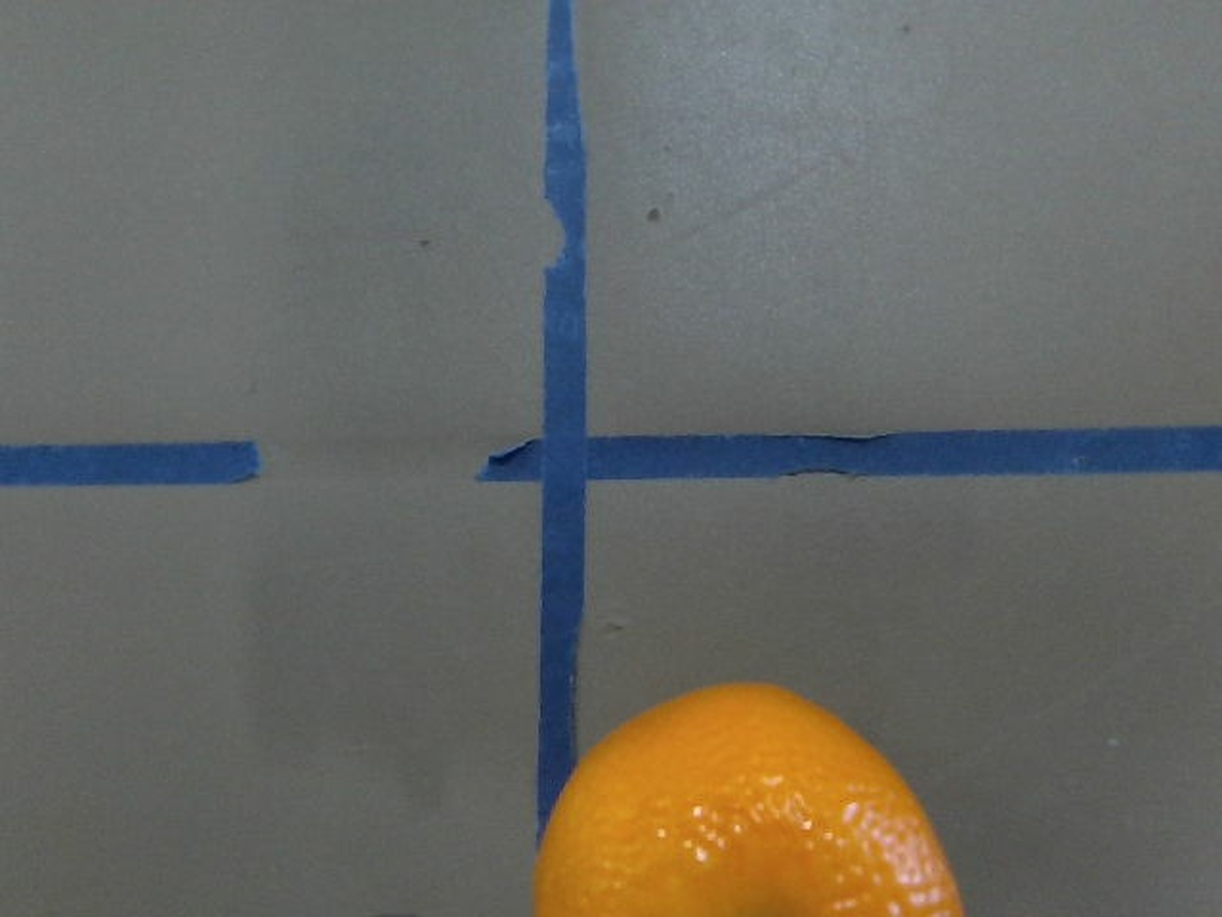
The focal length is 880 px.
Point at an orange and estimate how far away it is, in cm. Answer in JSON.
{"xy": [646, 835], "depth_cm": 14.2}
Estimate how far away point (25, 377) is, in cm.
21.4
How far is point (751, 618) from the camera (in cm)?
19.4
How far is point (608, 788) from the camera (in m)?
0.150
